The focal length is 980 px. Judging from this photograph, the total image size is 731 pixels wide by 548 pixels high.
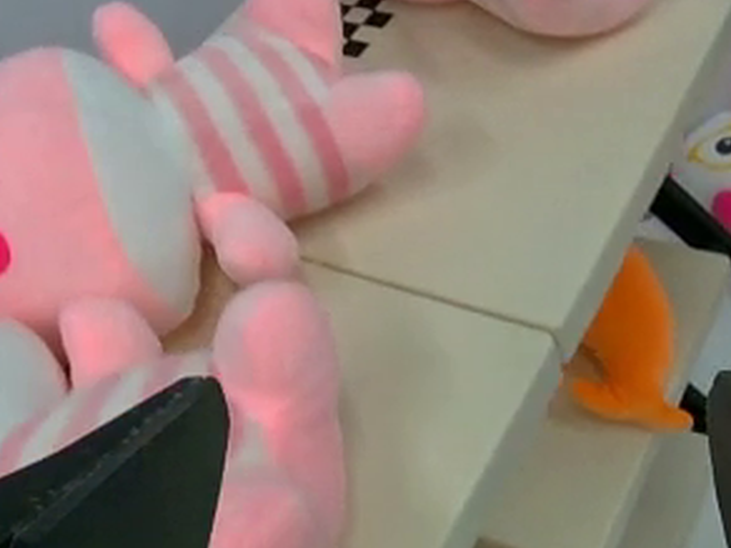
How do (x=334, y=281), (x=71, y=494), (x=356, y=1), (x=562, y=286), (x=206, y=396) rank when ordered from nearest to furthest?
(x=71, y=494), (x=206, y=396), (x=562, y=286), (x=334, y=281), (x=356, y=1)

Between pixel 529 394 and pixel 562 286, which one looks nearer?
pixel 529 394

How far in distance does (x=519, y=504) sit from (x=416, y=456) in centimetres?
22.1

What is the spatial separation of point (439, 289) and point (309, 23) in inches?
4.56

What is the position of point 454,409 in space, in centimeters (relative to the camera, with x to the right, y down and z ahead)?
(3.0, 4.5, 32.2)

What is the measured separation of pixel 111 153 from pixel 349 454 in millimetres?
127

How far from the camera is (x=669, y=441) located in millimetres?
744

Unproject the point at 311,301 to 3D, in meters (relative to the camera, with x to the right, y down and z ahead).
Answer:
(-0.015, 0.008, 0.285)

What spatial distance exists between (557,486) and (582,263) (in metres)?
0.204

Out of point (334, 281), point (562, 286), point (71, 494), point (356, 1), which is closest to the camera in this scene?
point (71, 494)

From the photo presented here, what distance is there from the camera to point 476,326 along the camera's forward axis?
343 millimetres

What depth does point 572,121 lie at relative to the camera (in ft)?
1.320

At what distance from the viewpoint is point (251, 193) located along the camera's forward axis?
35.8 cm

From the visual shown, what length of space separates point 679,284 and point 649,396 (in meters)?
0.097

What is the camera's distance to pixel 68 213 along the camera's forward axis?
324mm

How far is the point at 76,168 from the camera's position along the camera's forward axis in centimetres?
32.6

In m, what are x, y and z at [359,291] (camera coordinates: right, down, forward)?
(-0.002, 0.007, 0.369)

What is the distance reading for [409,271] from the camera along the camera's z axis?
1.209ft

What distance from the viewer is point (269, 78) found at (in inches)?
14.52

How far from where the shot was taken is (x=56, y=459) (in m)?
0.112

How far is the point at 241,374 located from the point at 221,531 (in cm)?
5.1

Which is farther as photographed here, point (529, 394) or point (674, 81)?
point (674, 81)
